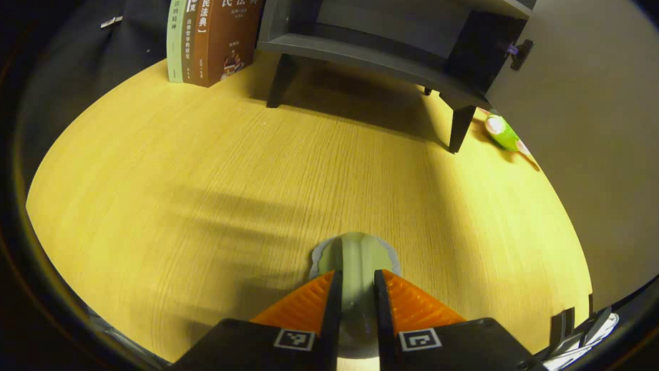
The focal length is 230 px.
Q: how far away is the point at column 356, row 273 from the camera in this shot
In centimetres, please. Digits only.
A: 14.2
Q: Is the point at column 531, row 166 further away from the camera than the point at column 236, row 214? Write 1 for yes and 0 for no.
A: 1
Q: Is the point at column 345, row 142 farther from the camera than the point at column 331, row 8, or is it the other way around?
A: point at column 331, row 8
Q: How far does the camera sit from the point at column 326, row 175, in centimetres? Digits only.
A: 27.9
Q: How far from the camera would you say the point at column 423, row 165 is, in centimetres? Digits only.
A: 32.5
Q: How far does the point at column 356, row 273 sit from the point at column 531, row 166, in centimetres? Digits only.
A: 56.1
